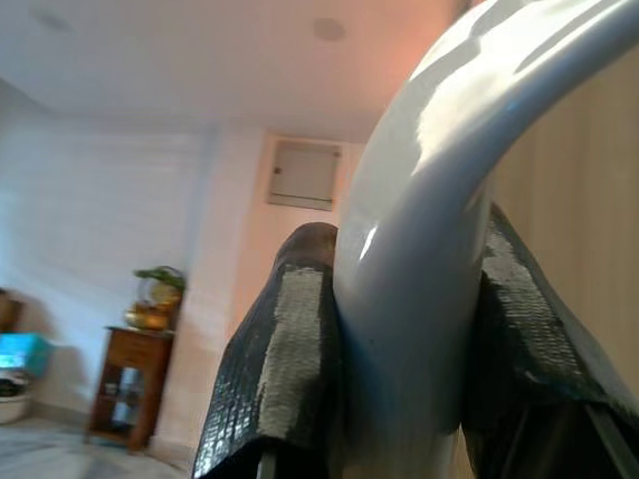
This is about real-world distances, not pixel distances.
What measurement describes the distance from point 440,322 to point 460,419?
0.02m

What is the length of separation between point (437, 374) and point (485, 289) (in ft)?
0.05

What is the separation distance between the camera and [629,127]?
2.876 feet

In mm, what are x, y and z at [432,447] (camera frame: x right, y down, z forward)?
(18, 32, 71)

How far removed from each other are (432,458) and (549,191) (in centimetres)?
92.5

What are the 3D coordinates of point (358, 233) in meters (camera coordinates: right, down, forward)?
(0.005, -0.001, 0.062)

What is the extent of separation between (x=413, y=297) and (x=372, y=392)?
1.7 cm

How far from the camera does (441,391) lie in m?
0.07

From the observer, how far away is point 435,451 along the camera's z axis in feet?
0.23

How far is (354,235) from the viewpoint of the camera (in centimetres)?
6.3

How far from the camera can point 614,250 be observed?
839mm

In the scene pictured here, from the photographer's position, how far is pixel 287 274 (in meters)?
0.07

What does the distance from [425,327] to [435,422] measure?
1.8cm

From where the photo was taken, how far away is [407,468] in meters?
0.07

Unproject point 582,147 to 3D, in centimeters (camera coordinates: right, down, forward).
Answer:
(51.8, -18.1, 88.7)

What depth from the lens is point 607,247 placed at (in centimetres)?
84.2

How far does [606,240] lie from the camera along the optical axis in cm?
84.5

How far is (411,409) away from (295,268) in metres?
0.03
